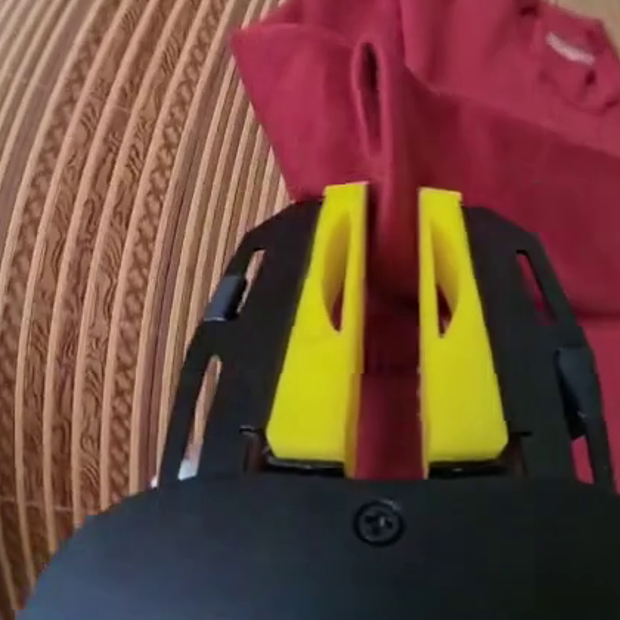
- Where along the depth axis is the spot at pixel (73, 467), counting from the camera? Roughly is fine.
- 20 cm
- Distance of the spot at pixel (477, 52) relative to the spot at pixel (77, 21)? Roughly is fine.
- 29 cm
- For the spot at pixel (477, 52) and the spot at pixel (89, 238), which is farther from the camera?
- The spot at pixel (477, 52)
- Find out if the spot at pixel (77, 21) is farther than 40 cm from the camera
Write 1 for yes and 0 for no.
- 0
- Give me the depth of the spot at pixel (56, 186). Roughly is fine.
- 19 cm
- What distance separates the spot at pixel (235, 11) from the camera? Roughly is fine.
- 21 cm
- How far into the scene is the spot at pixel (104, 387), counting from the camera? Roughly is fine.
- 20 cm
